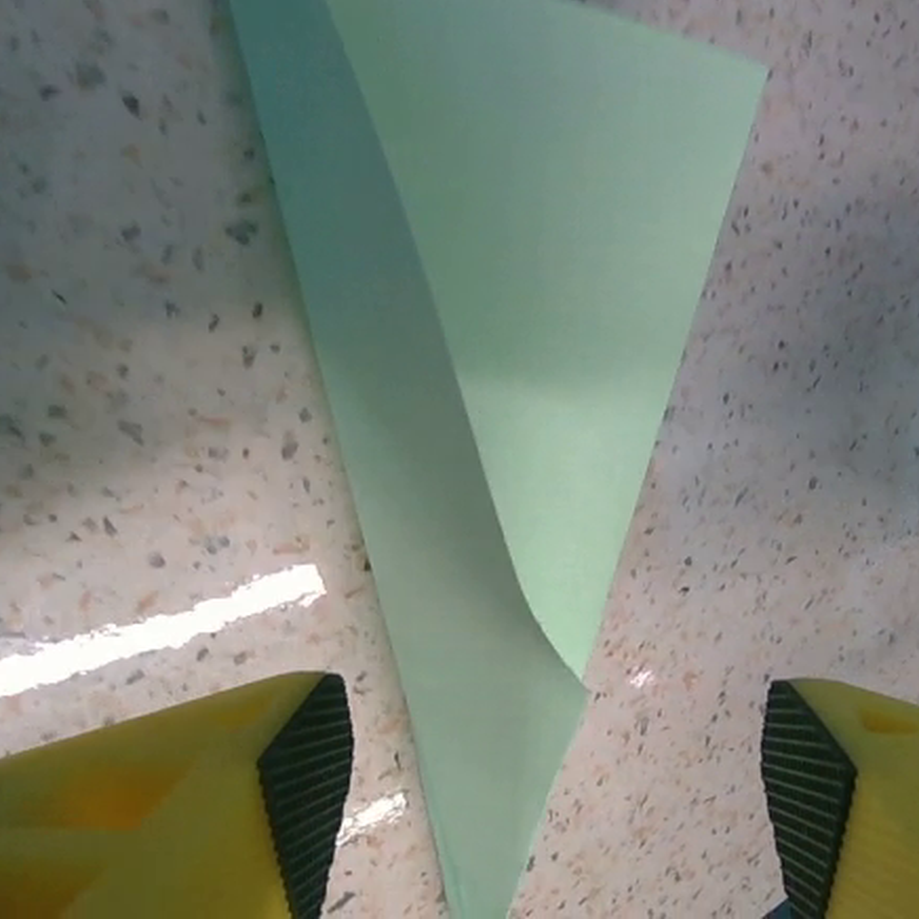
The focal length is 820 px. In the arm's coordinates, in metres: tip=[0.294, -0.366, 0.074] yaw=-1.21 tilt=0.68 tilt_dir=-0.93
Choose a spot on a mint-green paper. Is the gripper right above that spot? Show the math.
Mint-green paper: at (506, 159)
Going straight down, the gripper lands at: (335, 528)
Error right in the picture ≈ 0.025 m
Error up in the picture ≈ 0.060 m
Picture right, in the arm's axes = (cos(yaw), sin(yaw)) = (cos(-1.21), sin(-1.21)) = (0.353, -0.936)
Picture up, in the arm's axes = (-sin(yaw), cos(yaw)) = (0.936, 0.353)
Move = error right × picture right + error up × picture up = 0.025 × (0.353, -0.936) + 0.060 × (0.936, 0.353) = (0.065, -0.002) m
New position = tip + move = (0.294, -0.366) + (0.065, -0.002) = (0.359, -0.368) m
Length of the move = √(0.065² + (-0.002)²) = 0.065 m
Lined up (within 0.02 m)? 0.065 ≥ 0.02, so no
